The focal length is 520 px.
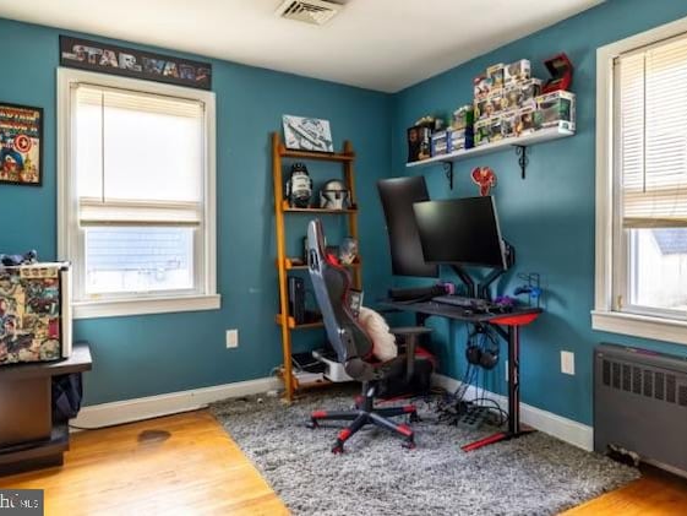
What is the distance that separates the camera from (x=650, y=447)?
2.40 m

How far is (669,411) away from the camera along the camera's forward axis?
2332 millimetres

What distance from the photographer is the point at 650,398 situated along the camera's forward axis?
240cm

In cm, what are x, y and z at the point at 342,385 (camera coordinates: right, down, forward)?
(-1, 93, 382)

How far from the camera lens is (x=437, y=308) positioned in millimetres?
3036

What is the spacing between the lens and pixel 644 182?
2.54 meters

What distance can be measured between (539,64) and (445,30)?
57cm

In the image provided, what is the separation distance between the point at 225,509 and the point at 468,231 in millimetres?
1870

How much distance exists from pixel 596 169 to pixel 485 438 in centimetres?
154

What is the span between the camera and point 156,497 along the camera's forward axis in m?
2.31

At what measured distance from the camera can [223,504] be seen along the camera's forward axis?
2.24m

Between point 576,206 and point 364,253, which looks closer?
point 576,206

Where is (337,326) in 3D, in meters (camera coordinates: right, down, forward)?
(-0.03, 0.35, 2.71)

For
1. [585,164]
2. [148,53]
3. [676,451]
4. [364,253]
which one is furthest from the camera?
[364,253]

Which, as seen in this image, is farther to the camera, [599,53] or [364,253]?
[364,253]

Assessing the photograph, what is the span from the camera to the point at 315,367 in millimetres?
3488

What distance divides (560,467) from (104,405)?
256cm

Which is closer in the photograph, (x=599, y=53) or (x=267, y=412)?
(x=599, y=53)

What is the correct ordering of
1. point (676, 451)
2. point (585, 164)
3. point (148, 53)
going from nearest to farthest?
point (676, 451) → point (585, 164) → point (148, 53)

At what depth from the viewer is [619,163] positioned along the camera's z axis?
263cm

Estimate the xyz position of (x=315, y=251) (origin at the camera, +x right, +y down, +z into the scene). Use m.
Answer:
(-0.14, -0.03, 2.71)

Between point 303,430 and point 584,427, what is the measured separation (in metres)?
1.53

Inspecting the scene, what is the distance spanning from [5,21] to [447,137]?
8.62ft
